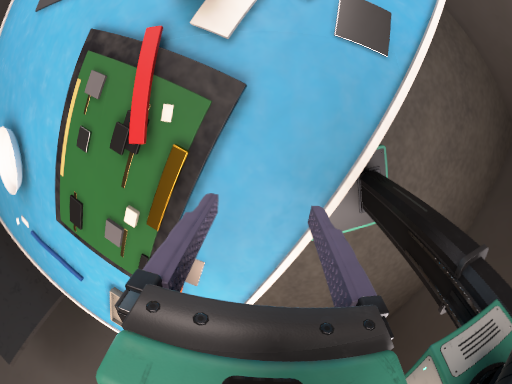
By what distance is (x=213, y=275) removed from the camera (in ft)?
1.51

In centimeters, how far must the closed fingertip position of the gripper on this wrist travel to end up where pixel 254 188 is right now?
20.7

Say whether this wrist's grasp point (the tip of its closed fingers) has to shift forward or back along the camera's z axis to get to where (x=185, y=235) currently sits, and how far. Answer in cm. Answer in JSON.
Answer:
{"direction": "back", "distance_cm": 6.4}

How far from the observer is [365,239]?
123.3cm

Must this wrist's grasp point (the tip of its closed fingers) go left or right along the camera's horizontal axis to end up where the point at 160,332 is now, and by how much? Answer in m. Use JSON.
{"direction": "left", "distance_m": 0.032}

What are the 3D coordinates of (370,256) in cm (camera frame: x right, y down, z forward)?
(83.5, 47.0, 128.5)

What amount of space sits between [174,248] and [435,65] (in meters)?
1.61

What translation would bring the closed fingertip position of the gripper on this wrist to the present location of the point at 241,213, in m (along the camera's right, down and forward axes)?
(-0.035, 0.027, 0.226)

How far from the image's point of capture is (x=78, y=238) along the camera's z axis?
1.444ft

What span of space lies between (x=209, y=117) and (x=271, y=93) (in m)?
0.11

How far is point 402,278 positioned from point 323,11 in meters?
1.95

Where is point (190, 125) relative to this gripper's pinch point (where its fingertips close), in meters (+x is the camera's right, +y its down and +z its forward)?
(-0.114, -0.123, 0.146)

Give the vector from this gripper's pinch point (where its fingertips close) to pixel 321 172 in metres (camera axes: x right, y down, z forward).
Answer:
(0.111, -0.049, 0.188)

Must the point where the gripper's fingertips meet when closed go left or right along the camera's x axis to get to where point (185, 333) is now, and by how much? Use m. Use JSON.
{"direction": "left", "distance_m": 0.026}

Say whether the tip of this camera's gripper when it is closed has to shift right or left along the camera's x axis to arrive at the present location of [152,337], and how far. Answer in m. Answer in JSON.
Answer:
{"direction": "left", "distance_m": 0.034}

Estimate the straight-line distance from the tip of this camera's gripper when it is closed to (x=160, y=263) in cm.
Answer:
10.2

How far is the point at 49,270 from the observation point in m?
0.58

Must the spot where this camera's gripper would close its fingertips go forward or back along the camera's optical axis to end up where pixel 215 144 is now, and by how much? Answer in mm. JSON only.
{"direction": "forward", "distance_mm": 180}

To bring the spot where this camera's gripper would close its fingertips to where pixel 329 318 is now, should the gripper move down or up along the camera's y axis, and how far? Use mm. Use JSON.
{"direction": "down", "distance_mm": 25}

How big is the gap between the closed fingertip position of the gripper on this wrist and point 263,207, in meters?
0.22
